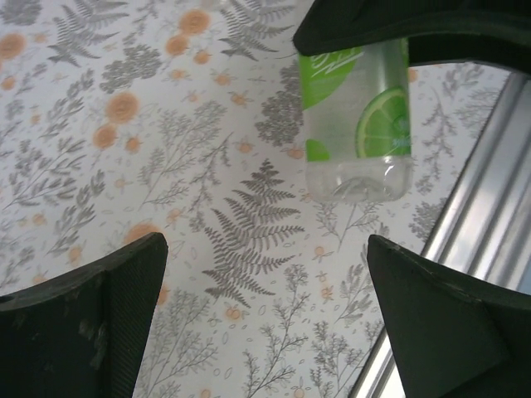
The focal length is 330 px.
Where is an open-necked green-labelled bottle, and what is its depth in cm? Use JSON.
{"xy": [354, 87], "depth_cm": 16.8}
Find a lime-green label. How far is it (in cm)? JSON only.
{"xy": [323, 72], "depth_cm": 17.6}
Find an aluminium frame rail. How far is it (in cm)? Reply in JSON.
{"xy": [479, 238], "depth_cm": 32.8}
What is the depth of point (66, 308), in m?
0.078
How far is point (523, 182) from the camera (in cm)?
33.9
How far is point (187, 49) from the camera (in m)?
0.412
